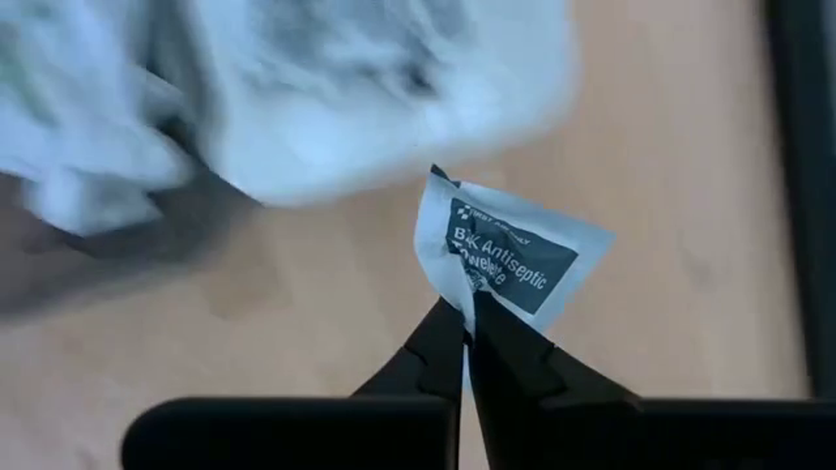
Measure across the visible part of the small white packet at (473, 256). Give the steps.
True size ~ 4.3 cm
Opposite edges: (416, 235), (571, 293)
Size in the image = sqrt((571 - 416)**2 + (293 - 235)**2) = 165 px
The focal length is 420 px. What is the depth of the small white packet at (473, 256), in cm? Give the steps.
Distance = focal length * true size / size in the image = 420 * 4.3 / 165 = 10.9 cm
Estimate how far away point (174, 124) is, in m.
0.22
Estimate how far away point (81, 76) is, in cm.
20.6
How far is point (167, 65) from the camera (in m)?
0.20
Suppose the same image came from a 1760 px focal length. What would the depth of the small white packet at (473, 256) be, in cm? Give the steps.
Distance = focal length * true size / size in the image = 1760 * 4.3 / 165 = 45.9 cm
